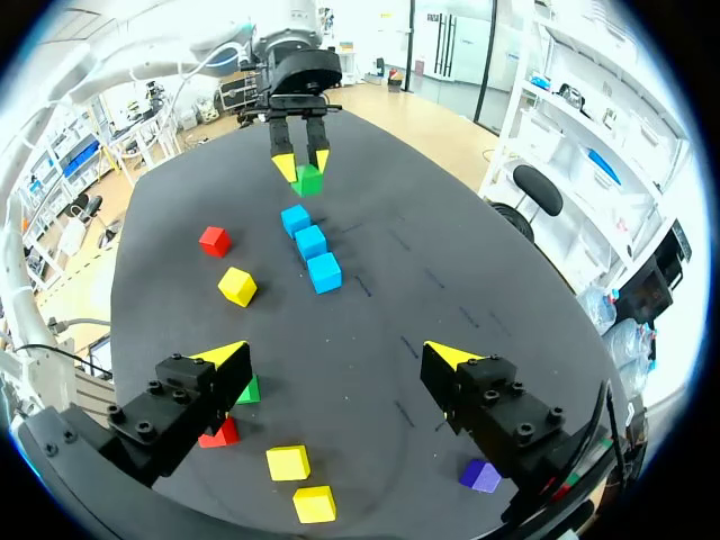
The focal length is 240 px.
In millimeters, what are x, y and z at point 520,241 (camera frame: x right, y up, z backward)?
(295, 36, -321)

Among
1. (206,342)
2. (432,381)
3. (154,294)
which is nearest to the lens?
(432,381)

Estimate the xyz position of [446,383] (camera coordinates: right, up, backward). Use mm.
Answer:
(39, -47, -78)

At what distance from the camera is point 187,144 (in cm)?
222.2

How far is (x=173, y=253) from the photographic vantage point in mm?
307

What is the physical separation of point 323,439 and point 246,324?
149mm

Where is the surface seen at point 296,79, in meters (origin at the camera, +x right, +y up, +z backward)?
(-0.052, 0.195, -0.194)

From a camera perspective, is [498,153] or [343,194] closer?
[343,194]

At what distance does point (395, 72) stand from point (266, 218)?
4658 mm

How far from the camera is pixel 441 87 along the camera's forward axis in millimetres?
2982

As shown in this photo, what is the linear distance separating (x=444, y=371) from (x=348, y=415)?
0.510ft

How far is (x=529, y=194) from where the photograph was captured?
0.847 meters

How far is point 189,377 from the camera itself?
0.186 ft

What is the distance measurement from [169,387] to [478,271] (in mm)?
335

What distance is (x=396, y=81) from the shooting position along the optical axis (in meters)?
3.337

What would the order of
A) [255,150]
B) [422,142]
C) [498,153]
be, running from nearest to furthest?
1. [255,150]
2. [498,153]
3. [422,142]

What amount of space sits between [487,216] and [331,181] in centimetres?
28.2

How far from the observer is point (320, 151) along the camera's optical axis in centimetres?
28.2

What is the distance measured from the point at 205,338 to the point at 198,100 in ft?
12.800

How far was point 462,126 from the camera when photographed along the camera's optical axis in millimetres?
2542

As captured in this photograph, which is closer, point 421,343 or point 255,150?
point 421,343

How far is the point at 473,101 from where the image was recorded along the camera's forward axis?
8.709ft

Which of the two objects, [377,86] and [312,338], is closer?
[312,338]
